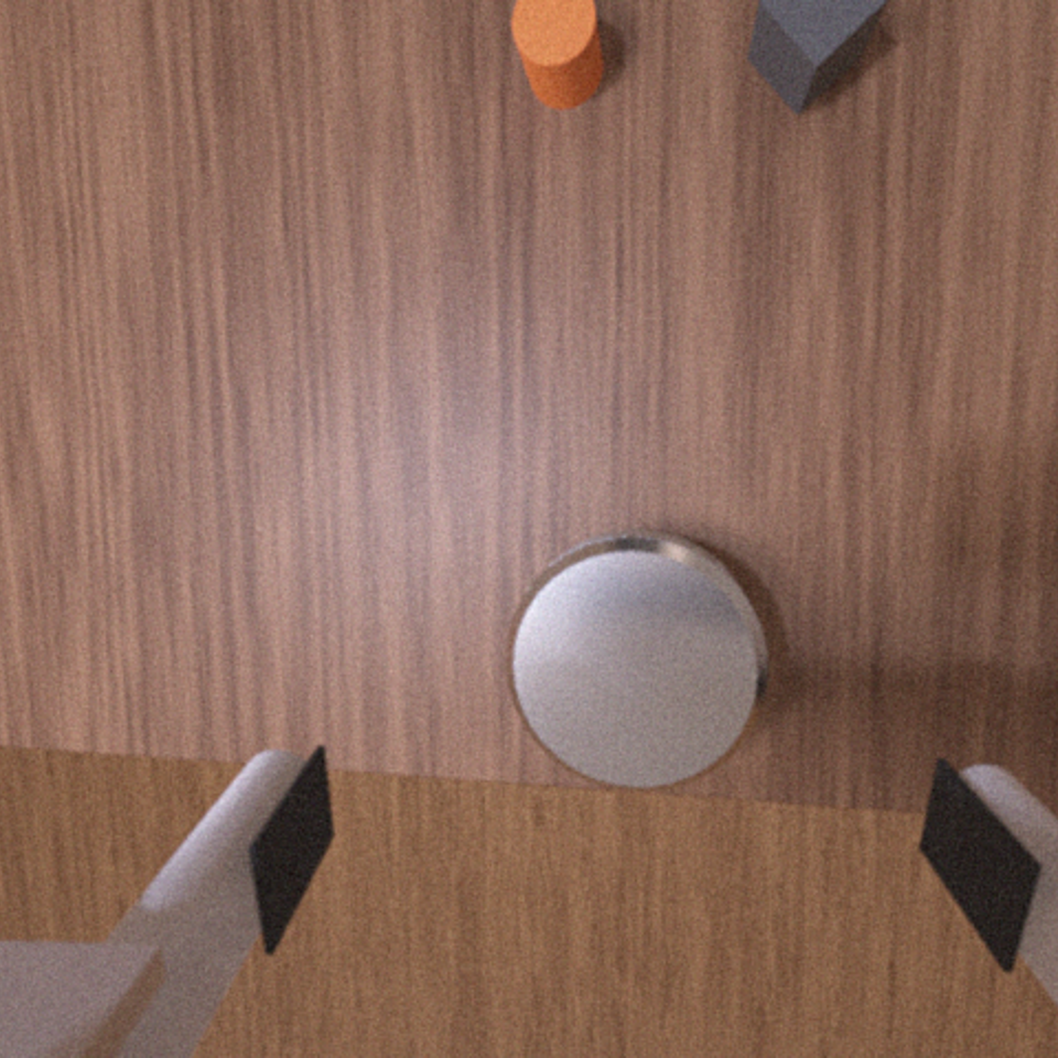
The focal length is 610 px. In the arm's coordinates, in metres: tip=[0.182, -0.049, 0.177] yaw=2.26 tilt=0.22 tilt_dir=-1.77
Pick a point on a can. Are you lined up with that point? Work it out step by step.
Can: pixel (638, 662)
Going straight down, the gripper lands at: (643, 655)
Error right in the picture ≈ -0.002 m
Error up in the picture ≈ -0.002 m
Picture right, in the arm's axes = (cos(yaw), sin(yaw)) = (cos(2.26), sin(2.26)) = (-0.636, 0.772)
Picture up, in the arm's axes = (-sin(yaw), cos(yaw)) = (-0.772, -0.636)
Move = error right * picture right + error up * picture up = -0.002 * (-0.636, 0.772) + (-0.002) * (-0.772, -0.636) = (0.003, 0.000) m
Goal = tip + move = (0.182, -0.049) + (0.003, 0.000) = (0.185, -0.049) m
Length of the move = sqrt(0.003^2 + 0.000^2) = 0.003 m
Lined up (within 0.02 m)? 0.003 < 0.02, so yes
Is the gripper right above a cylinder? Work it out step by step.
Cylinder: pixel (558, 49)
Going straight down, the gripper lands at: (643, 655)
Error right in the picture ≈ -0.032 m
Error up in the picture ≈ 0.187 m
Picture right, in the arm's axes = (cos(yaw), sin(yaw)) = (cos(2.26), sin(2.26)) = (-0.636, 0.772)
Picture up, in the arm's axes = (-sin(yaw), cos(yaw)) = (-0.772, -0.636)
Move = error right * picture right + error up * picture up = -0.032 * (-0.636, 0.772) + 0.187 * (-0.772, -0.636) = (-0.124, -0.144) m
Goal = tip + move = (0.182, -0.049) + (-0.124, -0.144) = (0.058, -0.193) m
Length of the move = sqrt((-0.124)^2 + (-0.144)^2) = 0.190 m
Lined up (within 0.02 m)? 0.190 >= 0.02, so no
